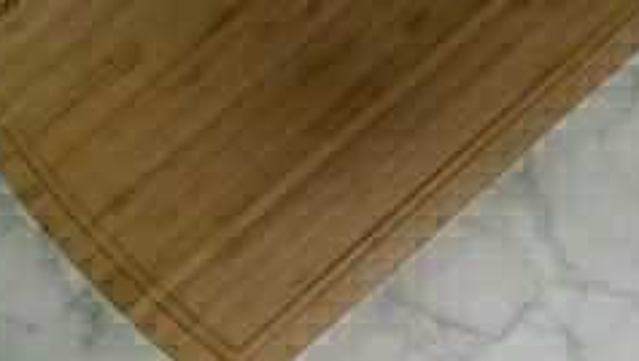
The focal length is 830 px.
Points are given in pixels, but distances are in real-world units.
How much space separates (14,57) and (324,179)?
191 millimetres

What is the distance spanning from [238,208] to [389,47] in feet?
0.40

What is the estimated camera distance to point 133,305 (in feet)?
1.53

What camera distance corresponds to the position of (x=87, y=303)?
1.601 feet

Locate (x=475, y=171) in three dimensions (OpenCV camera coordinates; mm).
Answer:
(87, -5, 456)

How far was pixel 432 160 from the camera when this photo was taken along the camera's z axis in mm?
456

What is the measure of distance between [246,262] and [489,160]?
0.474 feet

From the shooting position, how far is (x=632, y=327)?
0.45 meters

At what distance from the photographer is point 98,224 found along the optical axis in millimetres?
475

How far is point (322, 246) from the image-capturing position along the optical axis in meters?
0.46

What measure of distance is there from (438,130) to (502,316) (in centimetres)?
10.9

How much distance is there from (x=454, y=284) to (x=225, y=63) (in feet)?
0.59

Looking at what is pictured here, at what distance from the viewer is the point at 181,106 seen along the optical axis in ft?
1.56

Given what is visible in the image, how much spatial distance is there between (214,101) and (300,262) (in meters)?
0.10

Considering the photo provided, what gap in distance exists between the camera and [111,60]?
48.6cm

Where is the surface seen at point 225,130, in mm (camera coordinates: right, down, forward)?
(-52, -28, 472)

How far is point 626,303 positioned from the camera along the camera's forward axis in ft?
1.47

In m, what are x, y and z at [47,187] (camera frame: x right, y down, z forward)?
(-0.149, 0.003, 0.483)
